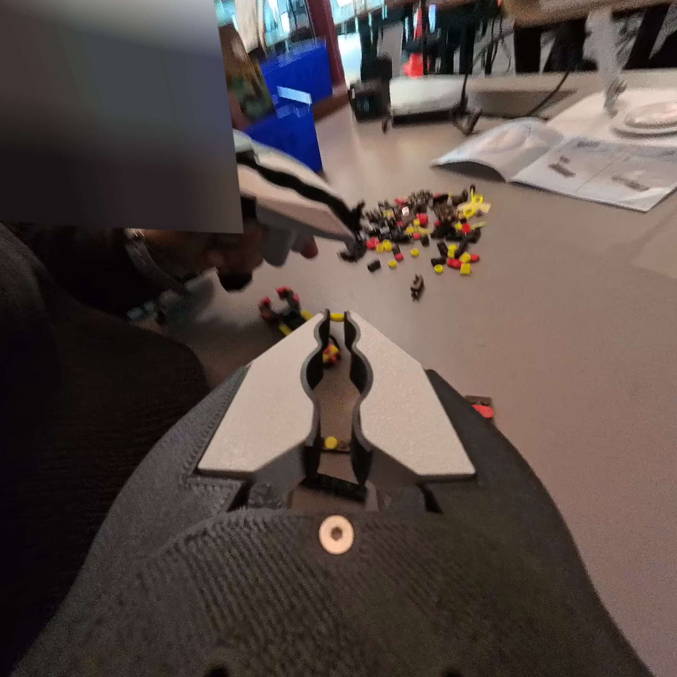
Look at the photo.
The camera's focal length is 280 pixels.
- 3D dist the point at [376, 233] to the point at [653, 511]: 31 cm
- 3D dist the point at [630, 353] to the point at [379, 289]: 19 cm
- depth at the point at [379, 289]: 28 cm
